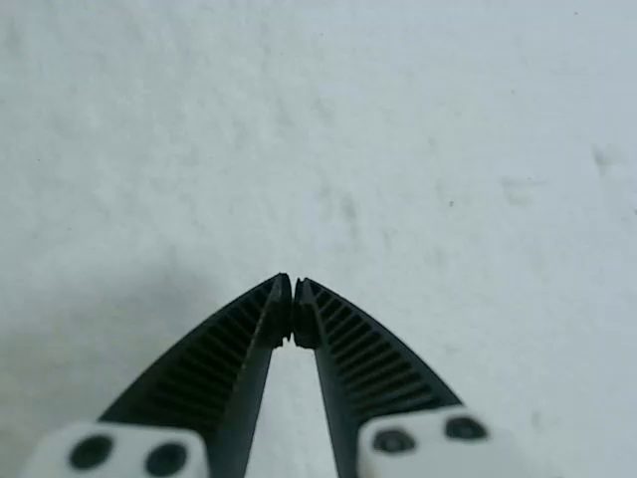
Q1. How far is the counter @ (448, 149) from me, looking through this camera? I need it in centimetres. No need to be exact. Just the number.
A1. 21

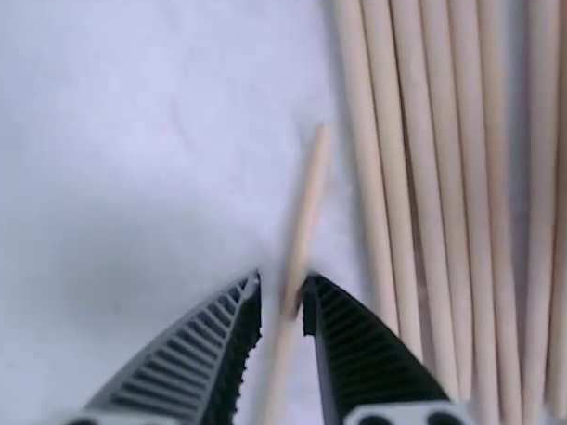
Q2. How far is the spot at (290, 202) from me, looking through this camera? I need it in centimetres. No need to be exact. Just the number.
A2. 12

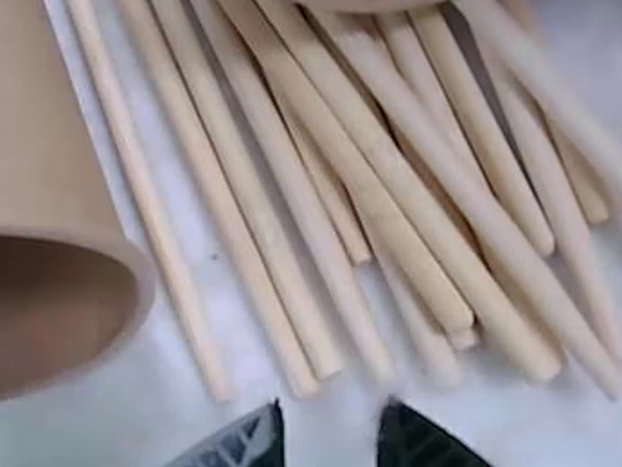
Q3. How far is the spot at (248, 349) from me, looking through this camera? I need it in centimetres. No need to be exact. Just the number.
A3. 16

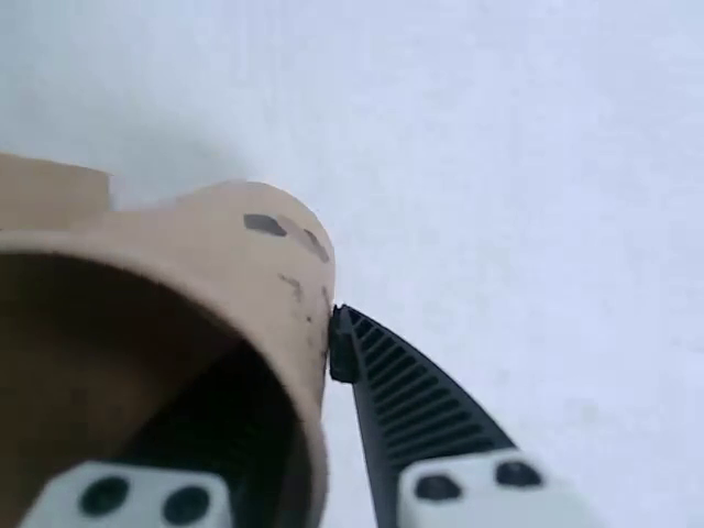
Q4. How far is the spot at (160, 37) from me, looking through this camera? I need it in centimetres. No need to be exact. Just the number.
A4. 19

